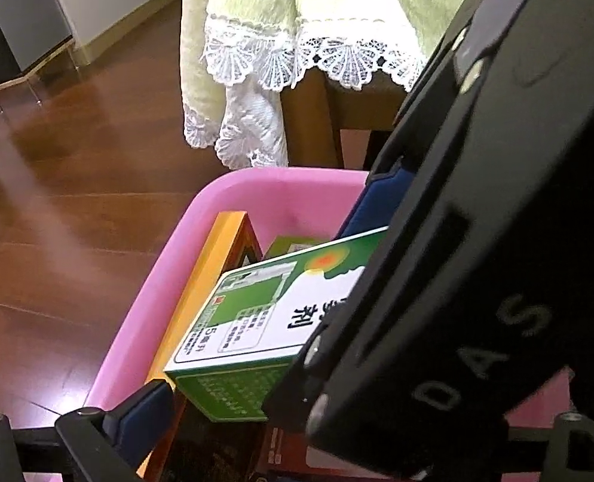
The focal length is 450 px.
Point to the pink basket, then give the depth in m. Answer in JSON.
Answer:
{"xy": [167, 275], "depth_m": 0.193}

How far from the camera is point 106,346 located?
1.874 ft

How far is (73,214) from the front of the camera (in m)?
0.81

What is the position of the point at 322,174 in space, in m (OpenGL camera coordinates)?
(0.012, 0.032, -0.216)

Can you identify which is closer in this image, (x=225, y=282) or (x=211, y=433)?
(x=225, y=282)

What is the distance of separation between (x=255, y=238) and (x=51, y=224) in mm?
751

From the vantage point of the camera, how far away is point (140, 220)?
2.466 feet

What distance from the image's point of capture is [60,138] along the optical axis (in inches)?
42.78

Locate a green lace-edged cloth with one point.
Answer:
(282, 13)

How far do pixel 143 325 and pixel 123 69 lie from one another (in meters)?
1.44

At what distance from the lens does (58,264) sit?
716mm

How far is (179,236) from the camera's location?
0.21 metres

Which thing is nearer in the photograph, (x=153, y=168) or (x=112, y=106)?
(x=153, y=168)

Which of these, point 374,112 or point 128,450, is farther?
point 374,112

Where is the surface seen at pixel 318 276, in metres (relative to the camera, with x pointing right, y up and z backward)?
(0.006, -0.010, -0.124)

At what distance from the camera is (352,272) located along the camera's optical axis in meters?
0.12

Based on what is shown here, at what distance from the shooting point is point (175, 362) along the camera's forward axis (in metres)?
0.12

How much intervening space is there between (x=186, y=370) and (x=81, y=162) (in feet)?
3.26

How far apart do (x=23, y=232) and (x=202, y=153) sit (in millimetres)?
417
